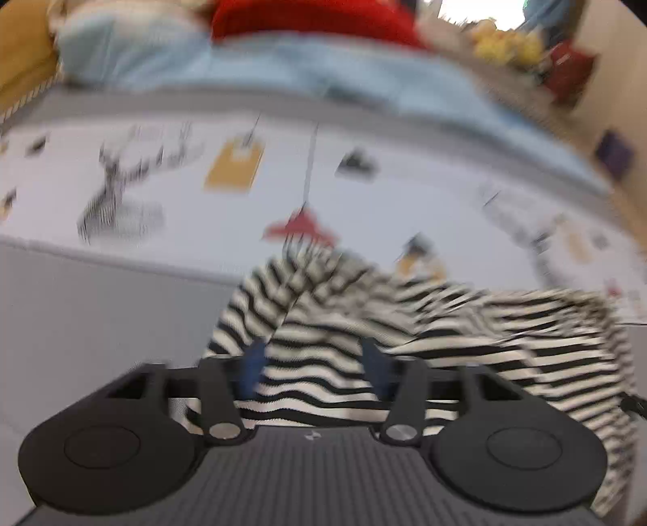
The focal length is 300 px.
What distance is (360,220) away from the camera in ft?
1.127

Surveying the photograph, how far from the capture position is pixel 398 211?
0.366 metres

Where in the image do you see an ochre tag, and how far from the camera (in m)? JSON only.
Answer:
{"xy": [234, 169], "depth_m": 0.365}

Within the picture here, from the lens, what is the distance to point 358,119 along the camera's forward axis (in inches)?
20.38

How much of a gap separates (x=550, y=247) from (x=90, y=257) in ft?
2.134

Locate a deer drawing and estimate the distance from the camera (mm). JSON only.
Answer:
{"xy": [117, 194], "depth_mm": 310}

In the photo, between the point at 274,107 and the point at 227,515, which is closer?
the point at 227,515

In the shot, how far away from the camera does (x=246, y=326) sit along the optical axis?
19.5cm

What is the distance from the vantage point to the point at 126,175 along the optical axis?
1.092ft

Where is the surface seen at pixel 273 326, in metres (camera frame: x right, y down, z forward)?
(-0.029, 0.037, 0.201)

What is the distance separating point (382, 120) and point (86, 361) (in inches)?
24.00

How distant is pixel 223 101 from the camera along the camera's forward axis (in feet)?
1.625

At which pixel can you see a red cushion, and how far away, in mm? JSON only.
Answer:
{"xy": [311, 20], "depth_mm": 499}

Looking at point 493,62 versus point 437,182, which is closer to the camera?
point 437,182

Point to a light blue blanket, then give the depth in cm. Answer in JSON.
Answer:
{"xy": [282, 77], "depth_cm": 56.0}

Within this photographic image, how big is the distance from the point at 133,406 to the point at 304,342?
0.137 m

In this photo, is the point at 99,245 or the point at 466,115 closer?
the point at 99,245

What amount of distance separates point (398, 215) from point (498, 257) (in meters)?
0.152

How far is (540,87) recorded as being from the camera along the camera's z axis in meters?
0.907

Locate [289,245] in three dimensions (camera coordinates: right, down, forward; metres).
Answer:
(-0.027, -0.027, 0.303)

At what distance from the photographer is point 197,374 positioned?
85mm
